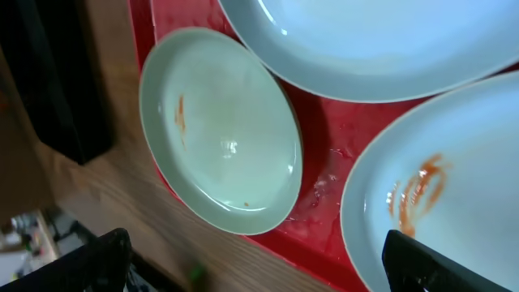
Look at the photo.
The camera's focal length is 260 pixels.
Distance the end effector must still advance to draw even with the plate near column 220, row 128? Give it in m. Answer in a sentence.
Measured along the approach axis, the fingertips are short of the plate near column 220, row 128 by 0.154 meters.
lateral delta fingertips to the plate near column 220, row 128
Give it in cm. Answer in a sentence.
For the fingers to line up with the plate near column 220, row 128, the hand should shift 3.4 centimeters left.
